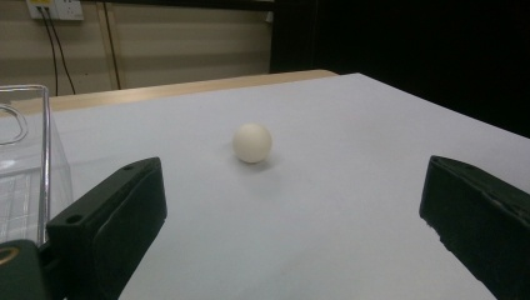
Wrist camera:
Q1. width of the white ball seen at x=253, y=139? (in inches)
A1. 1.5 inches.

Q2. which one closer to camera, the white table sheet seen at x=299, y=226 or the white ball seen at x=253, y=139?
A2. The white table sheet.

